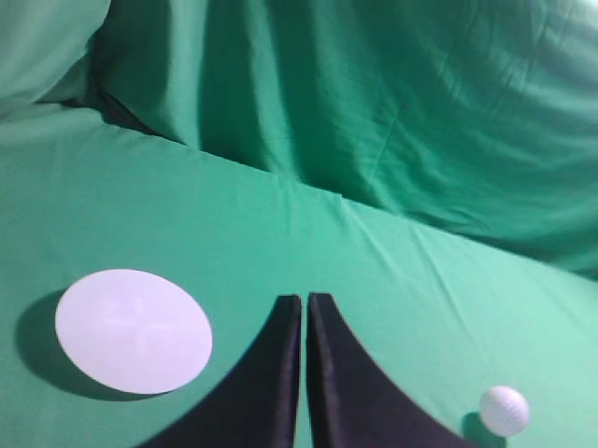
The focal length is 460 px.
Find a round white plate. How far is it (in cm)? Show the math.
Position in the image: (129, 327)
Edge pixels: (58, 306), (208, 356)
Size in pixels = √((208 - 58)² + (356 - 306)²) = 158 px
Actual size ≈ 11.4 cm
Distance = focal length · actual size / size in pixels = 460 · 11.4 / 158 = 33.2 cm
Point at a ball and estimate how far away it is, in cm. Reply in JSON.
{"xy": [503, 406], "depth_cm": 39.1}
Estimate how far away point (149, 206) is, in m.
0.52
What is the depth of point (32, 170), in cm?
49.7
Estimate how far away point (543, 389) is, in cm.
49.9
